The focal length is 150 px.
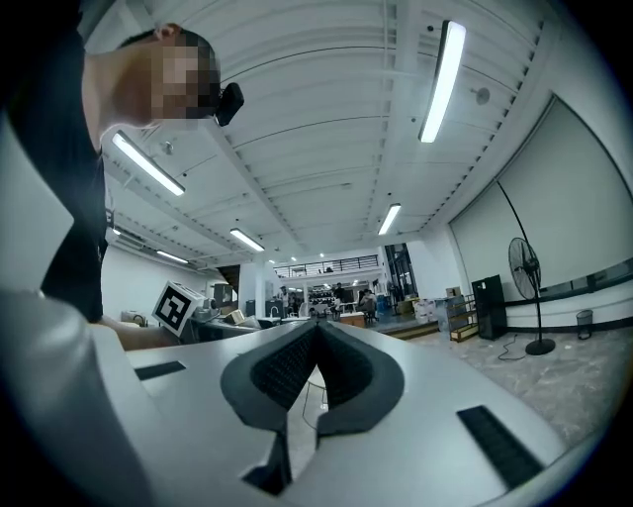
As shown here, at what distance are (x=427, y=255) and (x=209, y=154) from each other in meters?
5.825

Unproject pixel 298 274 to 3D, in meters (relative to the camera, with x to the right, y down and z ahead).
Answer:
(-0.686, 0.965, 5.507)

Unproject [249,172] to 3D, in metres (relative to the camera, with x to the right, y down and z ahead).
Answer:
(-0.964, -1.103, 1.912)

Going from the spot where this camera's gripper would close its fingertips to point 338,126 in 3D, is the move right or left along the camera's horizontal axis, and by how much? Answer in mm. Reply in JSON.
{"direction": "right", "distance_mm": 260}

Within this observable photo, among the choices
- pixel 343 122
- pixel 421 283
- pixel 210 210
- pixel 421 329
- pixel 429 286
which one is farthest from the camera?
pixel 421 283

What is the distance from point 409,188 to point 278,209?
258.5 cm

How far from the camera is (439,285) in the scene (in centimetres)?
361.6

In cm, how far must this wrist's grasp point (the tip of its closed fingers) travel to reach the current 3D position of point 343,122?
195.1

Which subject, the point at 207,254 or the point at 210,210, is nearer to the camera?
the point at 210,210

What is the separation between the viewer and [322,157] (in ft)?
5.956

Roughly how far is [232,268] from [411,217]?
20.371 feet

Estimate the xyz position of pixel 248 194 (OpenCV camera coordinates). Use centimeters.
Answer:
(-116.1, -93.5, 234.3)

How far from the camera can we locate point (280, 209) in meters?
2.852

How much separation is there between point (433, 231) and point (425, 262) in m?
1.196

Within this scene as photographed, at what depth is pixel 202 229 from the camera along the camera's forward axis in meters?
3.105

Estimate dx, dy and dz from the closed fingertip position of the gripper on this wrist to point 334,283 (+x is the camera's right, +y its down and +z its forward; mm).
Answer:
(731, 1313, 5648)

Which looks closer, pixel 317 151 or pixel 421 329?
pixel 317 151

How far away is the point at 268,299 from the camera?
4.701 meters

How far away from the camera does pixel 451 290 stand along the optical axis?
292.6cm

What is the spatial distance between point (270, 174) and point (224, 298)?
509.0 cm

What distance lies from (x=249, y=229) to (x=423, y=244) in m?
5.259

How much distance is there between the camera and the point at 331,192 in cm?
251.5

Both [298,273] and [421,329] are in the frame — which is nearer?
[421,329]

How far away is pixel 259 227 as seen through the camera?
3406 mm

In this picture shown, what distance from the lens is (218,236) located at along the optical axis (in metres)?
3.627

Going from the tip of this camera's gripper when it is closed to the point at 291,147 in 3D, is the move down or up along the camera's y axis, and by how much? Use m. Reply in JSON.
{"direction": "up", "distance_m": 1.315}

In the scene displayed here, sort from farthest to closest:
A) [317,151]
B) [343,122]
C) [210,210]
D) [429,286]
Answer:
[429,286]
[210,210]
[317,151]
[343,122]
